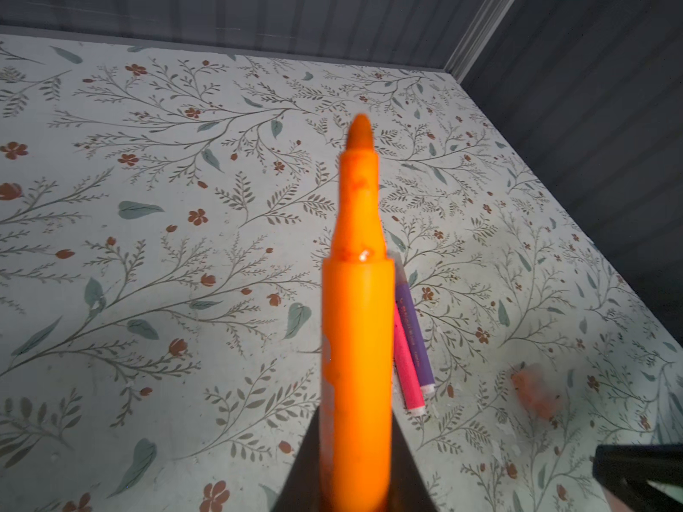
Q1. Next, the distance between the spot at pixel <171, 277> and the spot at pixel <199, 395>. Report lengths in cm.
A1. 8.9 centimetres

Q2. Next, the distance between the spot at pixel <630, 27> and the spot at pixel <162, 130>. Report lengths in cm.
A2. 70.4 centimetres

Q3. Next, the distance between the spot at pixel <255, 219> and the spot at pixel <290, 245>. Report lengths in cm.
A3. 4.2 centimetres

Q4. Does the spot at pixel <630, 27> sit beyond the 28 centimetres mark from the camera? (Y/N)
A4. Y

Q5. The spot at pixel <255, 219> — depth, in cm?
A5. 28.7 centimetres

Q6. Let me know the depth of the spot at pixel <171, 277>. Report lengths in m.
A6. 0.234 metres

